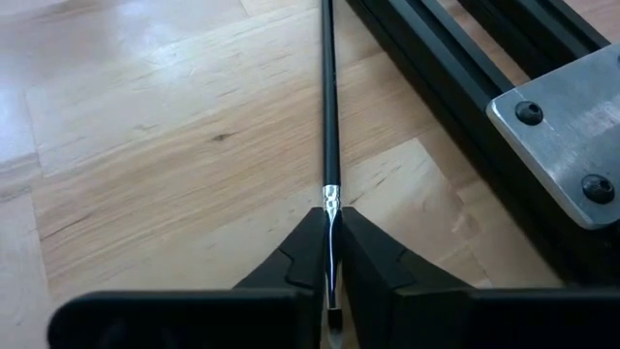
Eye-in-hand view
Q: Any black metal frame rail in view? Answer yes or no.
A: Yes.
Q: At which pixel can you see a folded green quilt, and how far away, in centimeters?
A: Folded green quilt not visible.
Q: The spot at <444, 251> is how far from the spot at <219, 232> in centimeters?
A: Approximately 8.1 centimeters.
